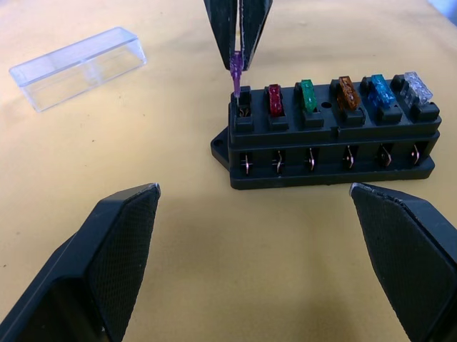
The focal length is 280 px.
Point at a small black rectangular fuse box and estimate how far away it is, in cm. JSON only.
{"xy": [368, 130], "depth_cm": 12.2}
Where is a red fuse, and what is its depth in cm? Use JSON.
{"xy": [276, 112], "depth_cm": 12.7}
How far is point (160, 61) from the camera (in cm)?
23.0
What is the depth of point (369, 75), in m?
0.191
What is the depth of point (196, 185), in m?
0.145
